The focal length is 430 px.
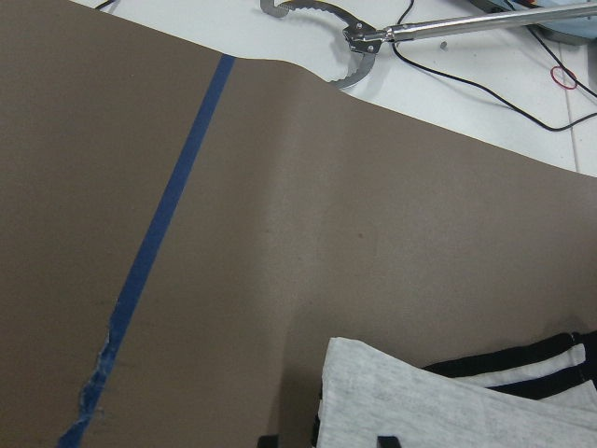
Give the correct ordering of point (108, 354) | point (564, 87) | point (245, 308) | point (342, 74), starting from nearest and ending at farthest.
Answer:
1. point (108, 354)
2. point (245, 308)
3. point (342, 74)
4. point (564, 87)

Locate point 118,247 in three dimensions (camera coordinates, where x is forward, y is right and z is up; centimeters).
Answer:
(24.2, -10.0, -1.2)

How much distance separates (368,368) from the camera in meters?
0.23

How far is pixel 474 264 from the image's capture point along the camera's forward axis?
29.4 centimetres

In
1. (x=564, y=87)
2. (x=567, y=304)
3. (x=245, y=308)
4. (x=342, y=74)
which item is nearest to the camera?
(x=245, y=308)

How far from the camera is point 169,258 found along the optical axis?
246mm

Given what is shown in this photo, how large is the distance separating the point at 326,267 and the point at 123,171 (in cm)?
13.7

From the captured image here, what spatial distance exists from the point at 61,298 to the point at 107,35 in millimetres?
191

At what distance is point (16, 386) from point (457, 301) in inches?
9.74

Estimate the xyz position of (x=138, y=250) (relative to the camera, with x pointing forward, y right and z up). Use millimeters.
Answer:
(244, -90, -13)

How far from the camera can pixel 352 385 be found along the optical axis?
0.23 m

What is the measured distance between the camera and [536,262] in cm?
30.7

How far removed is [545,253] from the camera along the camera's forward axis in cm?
31.2

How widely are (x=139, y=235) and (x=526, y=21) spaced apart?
555 mm

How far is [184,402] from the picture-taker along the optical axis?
21.5 cm

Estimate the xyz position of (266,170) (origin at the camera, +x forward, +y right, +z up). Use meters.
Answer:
(0.287, -0.022, 0.037)

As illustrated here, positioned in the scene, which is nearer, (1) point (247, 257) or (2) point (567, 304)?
(1) point (247, 257)

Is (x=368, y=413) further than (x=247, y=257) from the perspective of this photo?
No

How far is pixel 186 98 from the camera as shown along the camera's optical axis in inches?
11.71

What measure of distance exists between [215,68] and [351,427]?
0.25 m

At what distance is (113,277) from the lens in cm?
23.4

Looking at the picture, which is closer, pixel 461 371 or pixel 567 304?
pixel 461 371

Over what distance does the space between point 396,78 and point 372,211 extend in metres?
0.28
